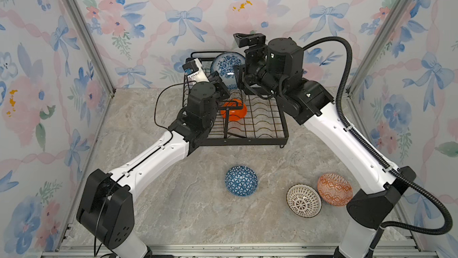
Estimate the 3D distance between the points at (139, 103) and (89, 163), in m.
0.335
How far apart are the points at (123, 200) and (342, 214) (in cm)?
75.7
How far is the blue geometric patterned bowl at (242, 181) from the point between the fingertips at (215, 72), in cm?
41.1
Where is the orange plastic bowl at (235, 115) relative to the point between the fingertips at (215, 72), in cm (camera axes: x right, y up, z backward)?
8.1, -13.1, -30.4
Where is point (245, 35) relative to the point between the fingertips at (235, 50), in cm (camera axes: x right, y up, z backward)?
2.1, 2.4, 5.3
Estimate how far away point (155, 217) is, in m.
0.853
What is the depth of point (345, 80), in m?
0.487
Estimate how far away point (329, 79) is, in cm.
121.1
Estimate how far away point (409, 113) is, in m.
0.890
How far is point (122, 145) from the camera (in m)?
1.033
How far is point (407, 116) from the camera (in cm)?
90.2
